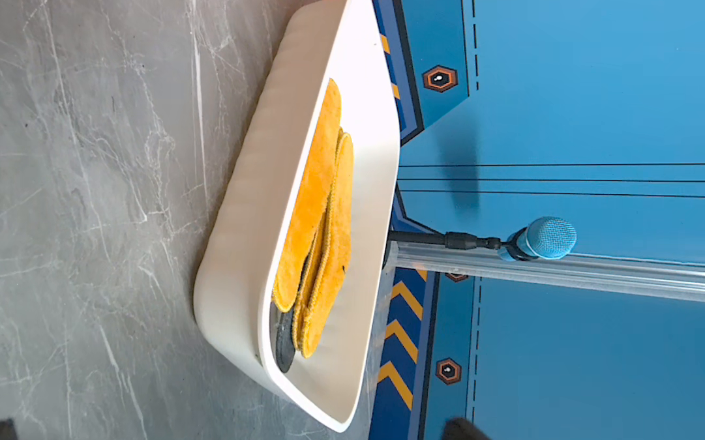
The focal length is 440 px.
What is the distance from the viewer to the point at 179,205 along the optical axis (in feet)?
0.933

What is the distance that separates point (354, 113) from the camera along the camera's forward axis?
0.550 metres

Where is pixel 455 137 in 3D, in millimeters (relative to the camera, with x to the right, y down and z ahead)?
(147, -120, 735)

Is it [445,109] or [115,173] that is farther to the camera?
[445,109]

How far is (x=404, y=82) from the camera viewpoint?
659 millimetres

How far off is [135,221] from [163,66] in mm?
97

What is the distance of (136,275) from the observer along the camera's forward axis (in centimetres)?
24.8

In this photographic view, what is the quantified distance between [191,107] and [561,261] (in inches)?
31.90

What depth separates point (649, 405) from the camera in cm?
85.3

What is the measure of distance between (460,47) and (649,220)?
43.0 cm

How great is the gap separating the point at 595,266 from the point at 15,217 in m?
0.942

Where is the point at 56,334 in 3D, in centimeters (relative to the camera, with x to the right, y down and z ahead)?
(-14.9, 5.6, 19.5)

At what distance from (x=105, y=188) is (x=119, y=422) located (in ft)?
0.434

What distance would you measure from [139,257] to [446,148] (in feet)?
1.941

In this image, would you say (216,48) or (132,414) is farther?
(216,48)

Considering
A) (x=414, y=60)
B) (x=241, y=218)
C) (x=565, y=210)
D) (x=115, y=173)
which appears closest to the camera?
(x=115, y=173)

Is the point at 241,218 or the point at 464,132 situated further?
the point at 464,132

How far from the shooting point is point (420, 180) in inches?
33.10

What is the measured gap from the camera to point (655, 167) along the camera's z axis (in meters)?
0.729

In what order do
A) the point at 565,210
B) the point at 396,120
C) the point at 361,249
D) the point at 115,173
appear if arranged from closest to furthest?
the point at 115,173 < the point at 361,249 < the point at 396,120 < the point at 565,210

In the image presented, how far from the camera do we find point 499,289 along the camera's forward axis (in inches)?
38.37

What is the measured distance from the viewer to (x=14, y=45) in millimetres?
164

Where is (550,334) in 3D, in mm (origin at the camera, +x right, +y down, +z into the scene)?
(335, 189, 922)
